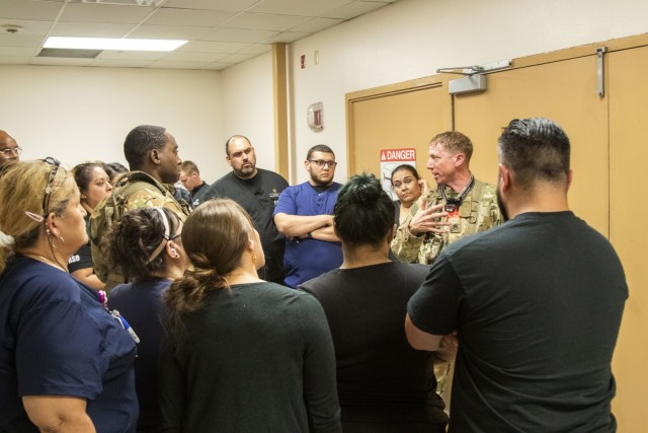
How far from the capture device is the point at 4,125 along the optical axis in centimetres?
676

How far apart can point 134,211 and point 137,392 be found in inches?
21.0

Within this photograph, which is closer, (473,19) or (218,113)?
(473,19)

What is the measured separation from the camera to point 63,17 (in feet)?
15.8

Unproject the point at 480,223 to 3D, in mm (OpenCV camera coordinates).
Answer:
(759, 34, 2998)

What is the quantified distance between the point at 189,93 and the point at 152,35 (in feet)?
6.74

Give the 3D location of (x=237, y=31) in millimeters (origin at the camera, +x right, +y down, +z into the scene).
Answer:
(-777, -1653, 5543)

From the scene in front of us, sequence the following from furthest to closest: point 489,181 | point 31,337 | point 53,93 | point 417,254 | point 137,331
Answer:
point 53,93
point 489,181
point 417,254
point 137,331
point 31,337

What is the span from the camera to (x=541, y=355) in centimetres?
142

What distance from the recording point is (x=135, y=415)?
1.58m

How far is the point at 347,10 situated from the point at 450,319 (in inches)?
152

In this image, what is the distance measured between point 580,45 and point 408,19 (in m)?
1.55

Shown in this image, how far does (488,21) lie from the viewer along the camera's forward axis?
3830 millimetres

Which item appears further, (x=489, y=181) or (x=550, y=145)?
(x=489, y=181)

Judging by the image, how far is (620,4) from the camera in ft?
10.1

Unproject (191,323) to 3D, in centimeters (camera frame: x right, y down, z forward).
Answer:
(-32, 26, 151)

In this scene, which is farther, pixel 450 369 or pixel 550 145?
pixel 450 369

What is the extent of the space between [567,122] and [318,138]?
9.04ft

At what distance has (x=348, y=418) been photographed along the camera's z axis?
1753mm

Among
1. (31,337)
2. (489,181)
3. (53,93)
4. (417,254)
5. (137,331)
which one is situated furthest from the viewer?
(53,93)

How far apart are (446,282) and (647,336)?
212 cm

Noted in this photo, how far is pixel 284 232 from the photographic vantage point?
3.96 meters

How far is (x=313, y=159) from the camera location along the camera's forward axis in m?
4.12
